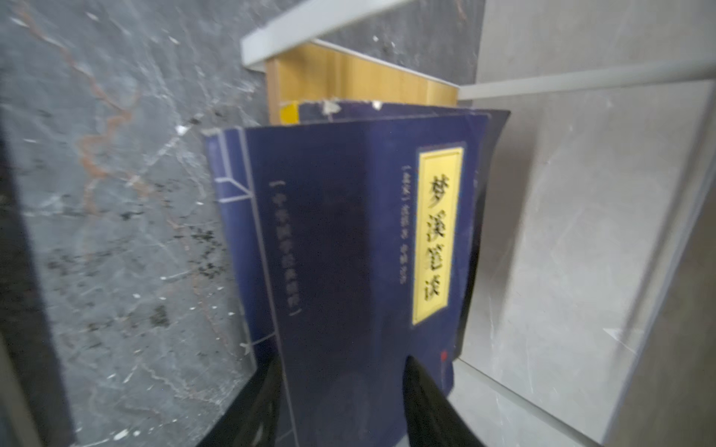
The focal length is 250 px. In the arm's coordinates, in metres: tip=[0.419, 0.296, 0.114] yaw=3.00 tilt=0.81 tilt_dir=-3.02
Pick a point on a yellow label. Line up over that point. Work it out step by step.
Yellow label: at (439, 232)
Going straight down, the gripper lands at: (323, 347)
Error right in the picture ≈ 0.077 m
Error up in the picture ≈ 0.032 m
Picture right, in the arm's axes = (cos(yaw), sin(yaw)) = (cos(3.00), sin(3.00)) = (-0.990, 0.141)
Picture up, in the arm's axes = (-sin(yaw), cos(yaw)) = (-0.141, -0.990)
Move = error right × picture right + error up × picture up = 0.077 × (-0.990, 0.141) + 0.032 × (-0.141, -0.990) = (-0.081, -0.021) m
Goal = tip + move = (0.419, 0.296) + (-0.081, -0.021) = (0.338, 0.275) m
Distance to move = √((-0.081)² + (-0.021)²) = 0.084 m
Lined up before moving (within 0.02 m)? 0.084 ≥ 0.02, so no
